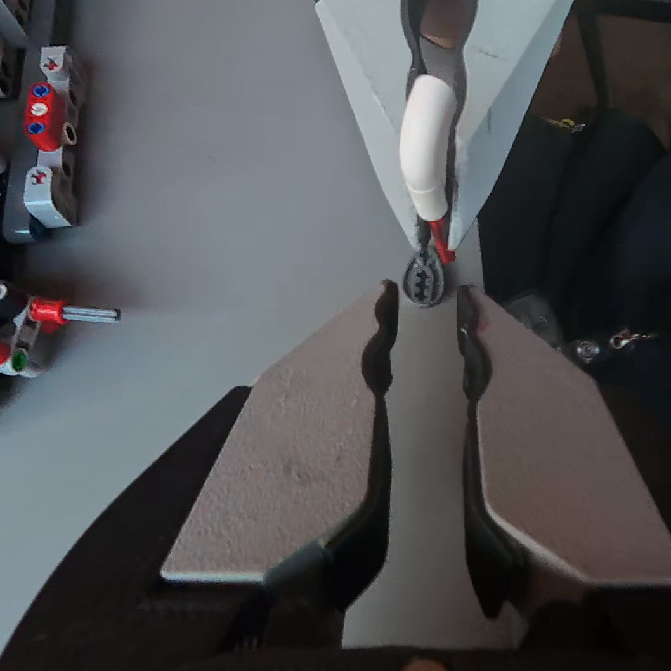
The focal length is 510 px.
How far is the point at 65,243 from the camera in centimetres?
20.0

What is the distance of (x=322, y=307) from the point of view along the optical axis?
0.605 feet

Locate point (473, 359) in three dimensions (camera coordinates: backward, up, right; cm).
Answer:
(-10.2, -0.5, 2.9)

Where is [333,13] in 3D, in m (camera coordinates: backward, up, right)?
(-0.126, 0.078, 0.001)

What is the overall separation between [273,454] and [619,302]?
181mm

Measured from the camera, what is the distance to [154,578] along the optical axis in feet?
0.226

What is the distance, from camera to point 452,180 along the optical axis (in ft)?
0.397

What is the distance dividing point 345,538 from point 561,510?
3.0 cm

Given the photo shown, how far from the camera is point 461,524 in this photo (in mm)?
155

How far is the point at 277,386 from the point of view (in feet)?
0.323

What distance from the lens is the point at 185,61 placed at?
22.7 centimetres

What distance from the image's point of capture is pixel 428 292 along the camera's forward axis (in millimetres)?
182

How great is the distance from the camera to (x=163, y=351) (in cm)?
18.3

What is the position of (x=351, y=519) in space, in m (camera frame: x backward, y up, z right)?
(-0.071, -0.025, 0.003)
